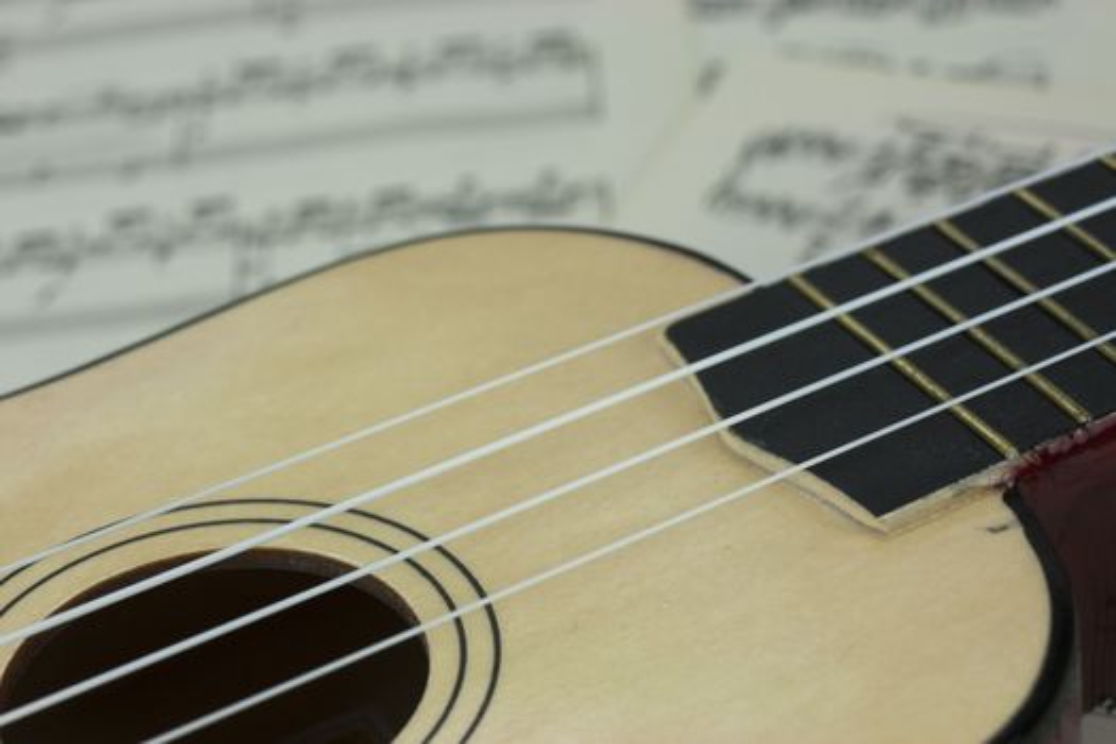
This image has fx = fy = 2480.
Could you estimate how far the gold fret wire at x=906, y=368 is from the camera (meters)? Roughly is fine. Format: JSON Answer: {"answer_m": 0.35}
